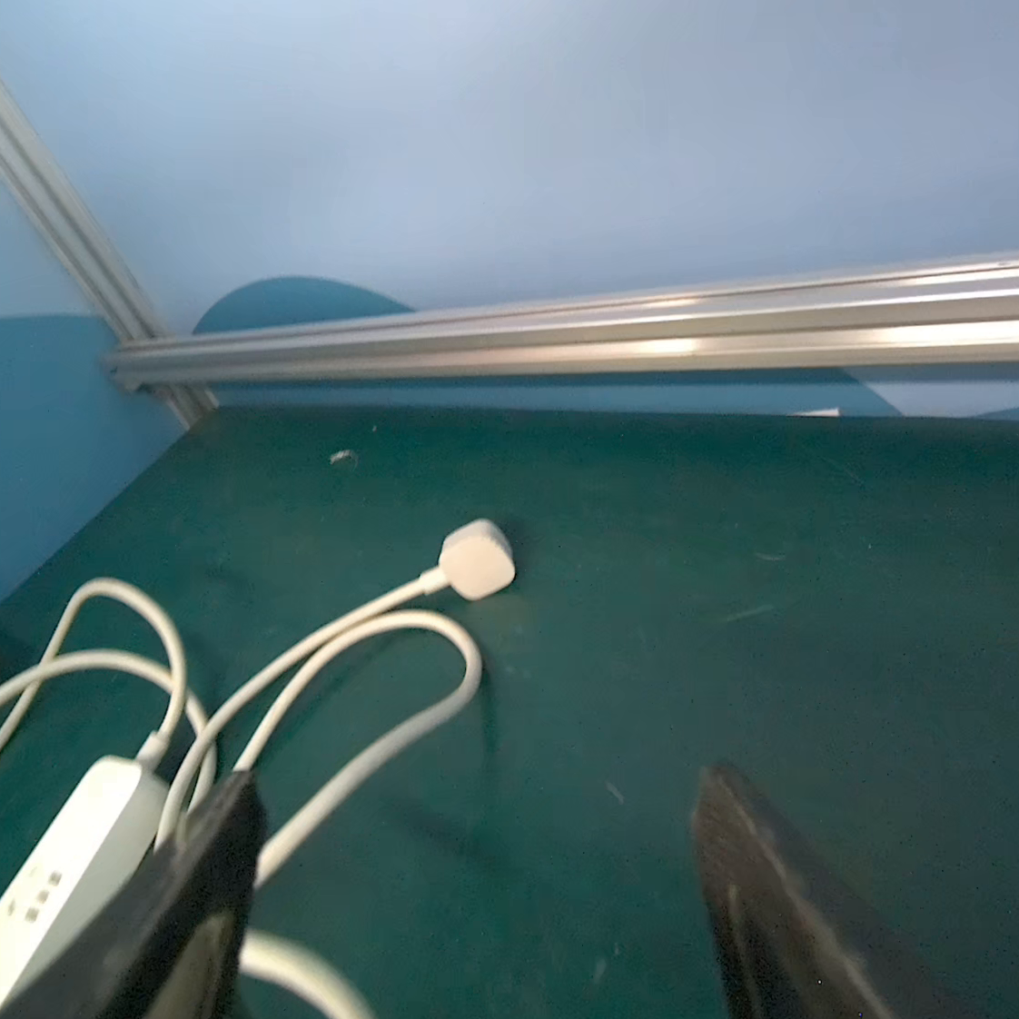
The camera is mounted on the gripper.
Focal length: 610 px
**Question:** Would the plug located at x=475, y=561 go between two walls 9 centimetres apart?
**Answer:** yes

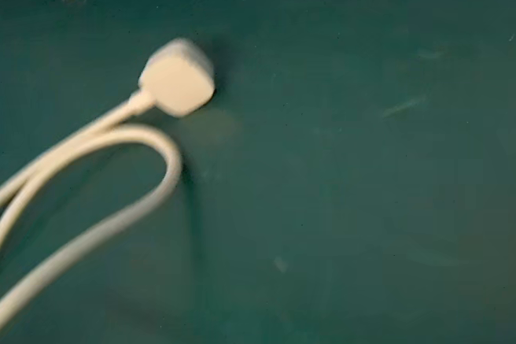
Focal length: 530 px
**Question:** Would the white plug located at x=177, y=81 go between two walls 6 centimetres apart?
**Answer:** yes

